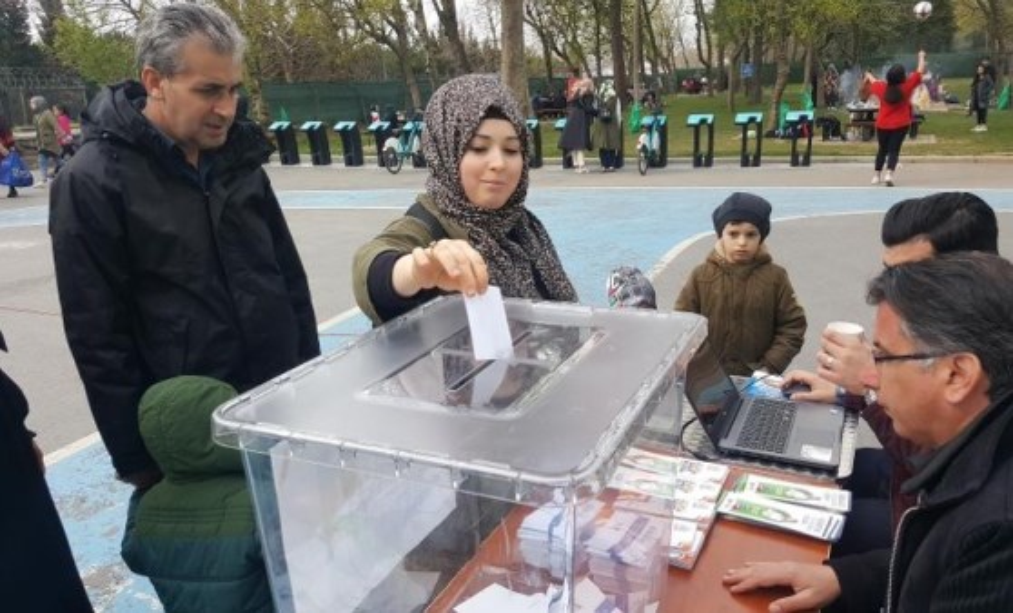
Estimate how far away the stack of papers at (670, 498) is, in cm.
155.5
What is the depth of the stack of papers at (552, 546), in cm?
112.3
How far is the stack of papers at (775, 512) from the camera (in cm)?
172.0
